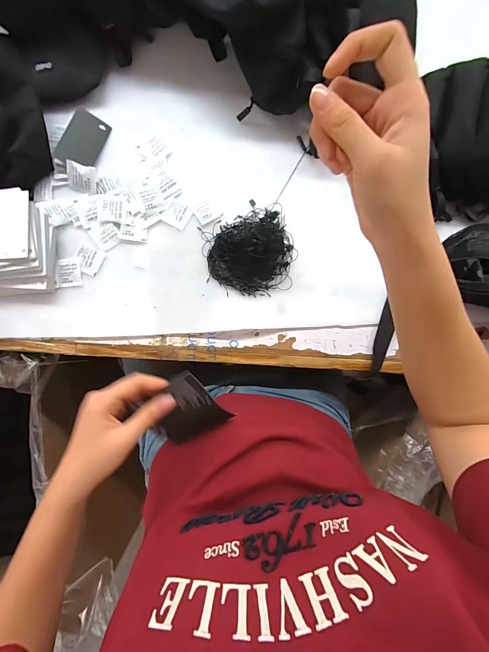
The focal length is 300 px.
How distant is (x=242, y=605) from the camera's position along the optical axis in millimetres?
190

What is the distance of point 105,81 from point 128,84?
34 mm

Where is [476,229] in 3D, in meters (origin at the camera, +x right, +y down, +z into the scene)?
(0.334, -0.138, 0.427)

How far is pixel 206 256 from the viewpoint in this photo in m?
0.450

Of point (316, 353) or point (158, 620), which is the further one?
point (316, 353)

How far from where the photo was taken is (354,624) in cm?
17.9

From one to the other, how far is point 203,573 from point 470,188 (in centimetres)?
54.2

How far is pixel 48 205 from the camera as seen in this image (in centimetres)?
44.5

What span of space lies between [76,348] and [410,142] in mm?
463

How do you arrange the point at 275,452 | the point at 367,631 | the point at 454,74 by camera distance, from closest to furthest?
the point at 367,631
the point at 275,452
the point at 454,74

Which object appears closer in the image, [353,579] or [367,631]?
[367,631]

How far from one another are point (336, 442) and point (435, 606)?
7.17 inches

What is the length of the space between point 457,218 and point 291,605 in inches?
20.99

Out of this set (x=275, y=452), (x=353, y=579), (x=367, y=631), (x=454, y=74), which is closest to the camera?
(x=367, y=631)

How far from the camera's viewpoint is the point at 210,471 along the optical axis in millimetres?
320

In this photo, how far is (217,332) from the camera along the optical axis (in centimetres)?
44.9

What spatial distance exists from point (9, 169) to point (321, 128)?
457 mm

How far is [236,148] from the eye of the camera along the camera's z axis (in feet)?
1.545

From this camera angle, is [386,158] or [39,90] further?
[39,90]

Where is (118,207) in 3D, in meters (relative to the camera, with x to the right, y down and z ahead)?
(-0.189, -0.178, 0.447)

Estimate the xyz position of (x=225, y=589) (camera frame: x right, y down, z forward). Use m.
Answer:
(-0.013, 0.174, 0.196)

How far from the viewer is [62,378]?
623 millimetres

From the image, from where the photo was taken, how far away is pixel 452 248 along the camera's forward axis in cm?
42.5
